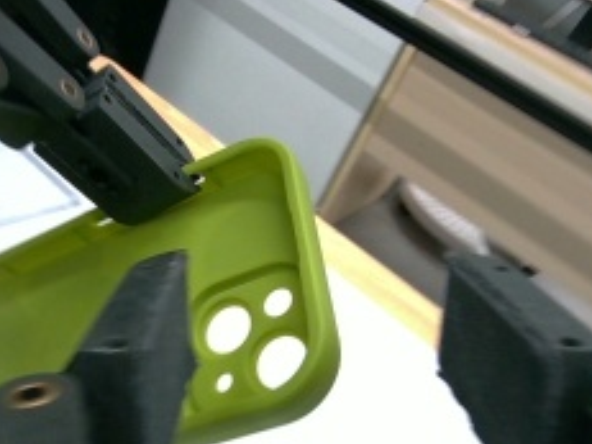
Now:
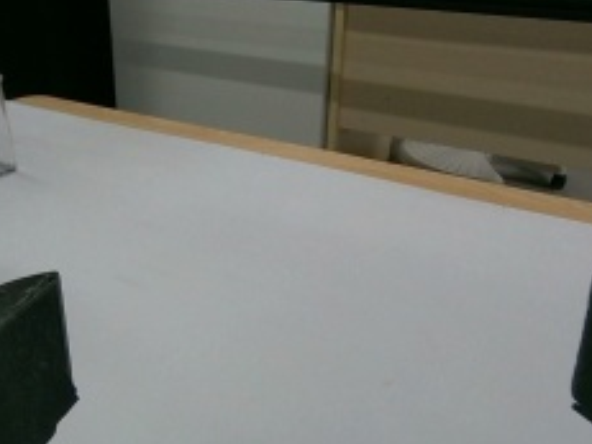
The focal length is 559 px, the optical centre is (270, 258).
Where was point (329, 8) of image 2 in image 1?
[402, 42]
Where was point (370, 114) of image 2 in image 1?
[397, 151]
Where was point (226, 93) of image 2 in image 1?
[269, 68]
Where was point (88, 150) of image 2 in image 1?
hidden
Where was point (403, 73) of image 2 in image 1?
[445, 128]
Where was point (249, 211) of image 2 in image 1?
hidden
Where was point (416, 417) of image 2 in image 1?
out of view
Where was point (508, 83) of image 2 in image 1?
[535, 183]
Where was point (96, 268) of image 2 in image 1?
hidden
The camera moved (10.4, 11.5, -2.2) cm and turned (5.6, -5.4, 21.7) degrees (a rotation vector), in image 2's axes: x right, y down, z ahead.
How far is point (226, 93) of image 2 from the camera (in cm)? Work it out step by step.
Same point in image 1: (269, 68)
Lens distortion: small
Corrected for the turn = (269, 68) rotated by (-5.6, 5.4, -21.7) degrees = (262, 130)
Parallax in y = 130 - 93 = 37 px
Pixels from centre = 130 - 258 = -128 px
Depth = (focal length * move down - pixels from centre * move ahead) / parallax = (559 * 11.5 - (-128) * (-2.2)) / 37 = (6428.5 - 281.6) / 37 = 6146.9 / 37 = 166.1 cm
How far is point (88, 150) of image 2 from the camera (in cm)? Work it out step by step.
Same point in image 1: hidden, so can't triangulate
Estimated depth ≈ 49.1 cm
